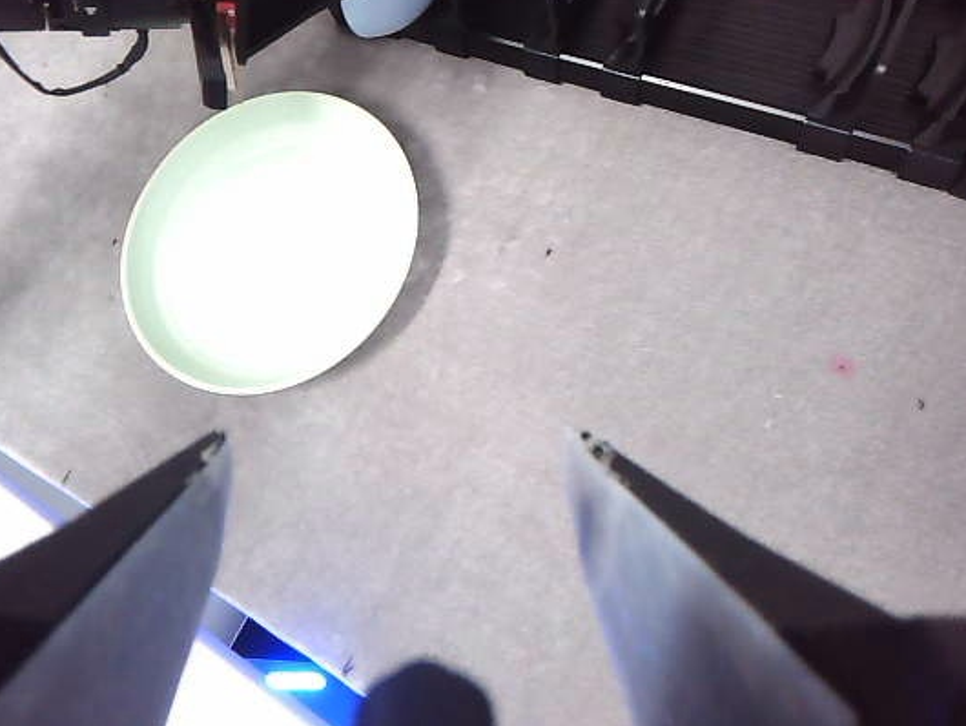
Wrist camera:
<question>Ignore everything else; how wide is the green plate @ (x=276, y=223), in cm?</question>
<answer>Looks like 19.7 cm.</answer>
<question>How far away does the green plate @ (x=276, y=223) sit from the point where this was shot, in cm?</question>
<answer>It's about 53.0 cm away.</answer>
